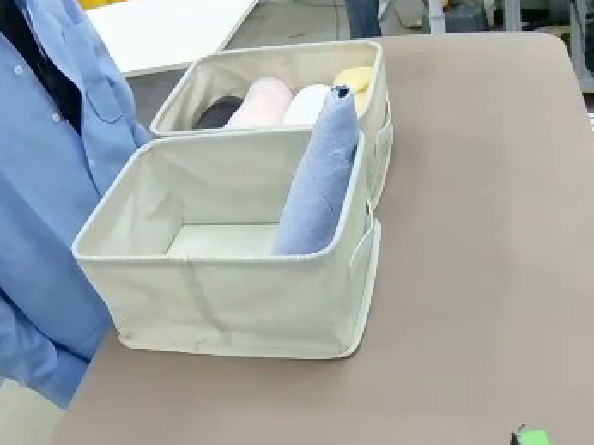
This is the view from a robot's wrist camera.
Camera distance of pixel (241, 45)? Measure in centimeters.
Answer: 377.8
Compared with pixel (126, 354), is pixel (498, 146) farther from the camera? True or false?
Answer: true
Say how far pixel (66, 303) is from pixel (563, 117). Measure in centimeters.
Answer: 74.6
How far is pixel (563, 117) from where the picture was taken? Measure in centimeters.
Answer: 87.6
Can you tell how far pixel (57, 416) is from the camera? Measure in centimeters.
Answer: 178.2
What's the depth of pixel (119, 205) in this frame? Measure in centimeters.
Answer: 70.8
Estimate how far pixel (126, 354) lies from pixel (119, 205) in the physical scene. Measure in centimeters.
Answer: 17.4
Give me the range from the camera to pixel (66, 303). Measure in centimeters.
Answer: 70.3
